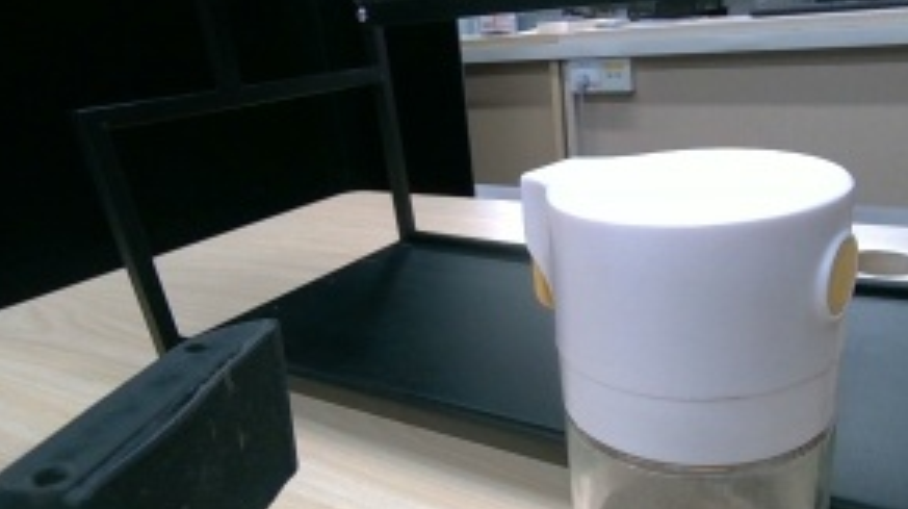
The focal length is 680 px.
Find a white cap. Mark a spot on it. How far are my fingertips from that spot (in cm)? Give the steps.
Where the fingertips would meet: pixel (605, 336), depth ≈ 11.2 cm
White cap: pixel (691, 245), depth ≈ 11.4 cm
Ahead = object depth - fingertip depth = 11.4 - 11.2 = 0.2 cm
Right of the fingertips ≈ 1.5 cm
Down from the fingertips ≈ -1.5 cm
Straight-line distance = √(ahead² + right² + down²) = √(0.2² + 1.5² + (-1.5)²) = 2.1 cm
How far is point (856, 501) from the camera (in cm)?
21.1
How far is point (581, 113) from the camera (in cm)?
196.1
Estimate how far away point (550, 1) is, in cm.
37.6
